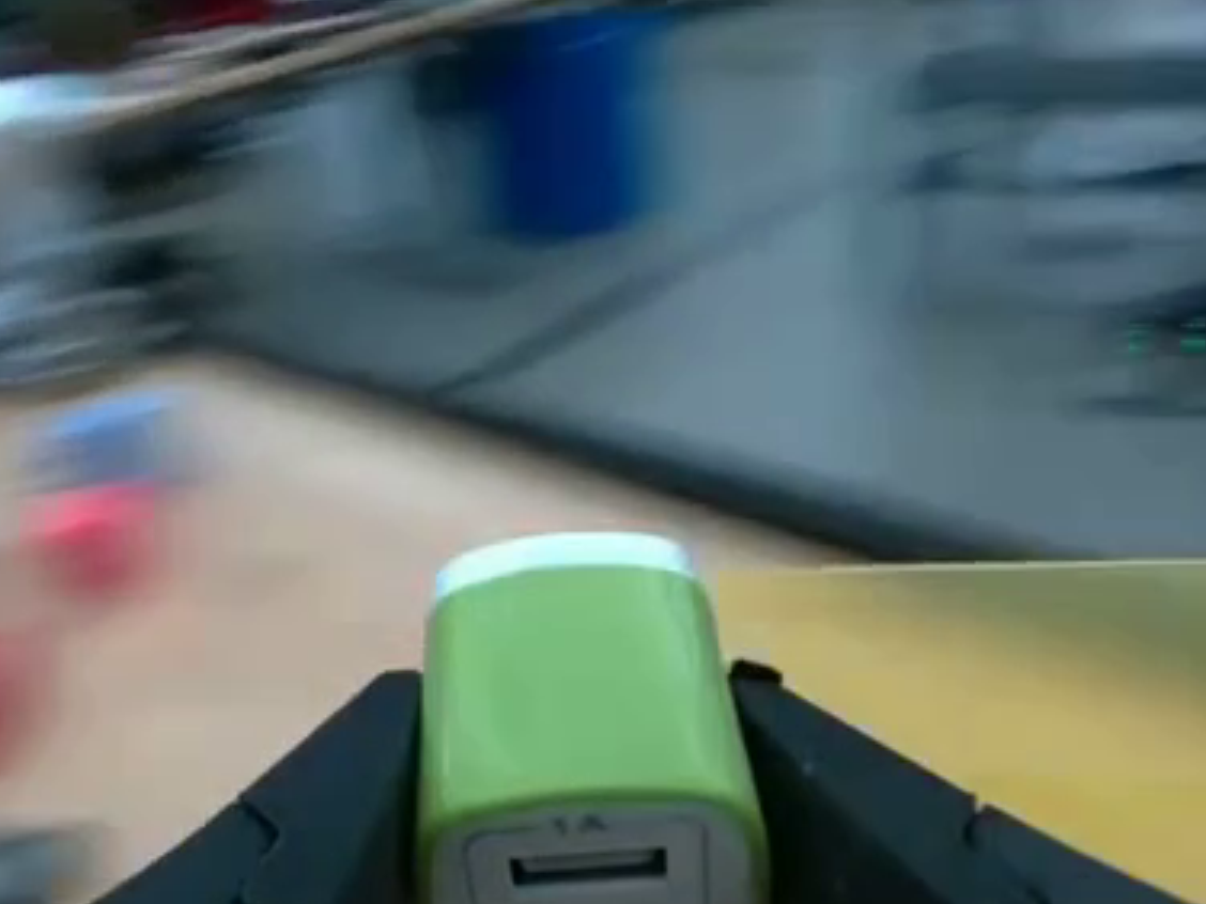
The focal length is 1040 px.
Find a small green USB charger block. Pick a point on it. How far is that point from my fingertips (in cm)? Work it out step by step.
Where the fingertips would meet: pixel (565, 718), depth ≈ 10.9 cm
Small green USB charger block: pixel (594, 847), depth ≈ 7.9 cm
Ahead = object depth - fingertip depth = 7.9 - 10.9 = -3.0 cm
Right of the fingertips ≈ -0.1 cm
Down from the fingertips ≈ 0.5 cm
Total distance = sqrt(ahead^2 + right^2 + down^2) = sqrt((-3.0)^2 + (-0.1)^2 + 0.5^2) = 3.0 cm
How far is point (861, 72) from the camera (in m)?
3.074
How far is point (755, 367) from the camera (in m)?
2.369
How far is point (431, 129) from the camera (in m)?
3.380
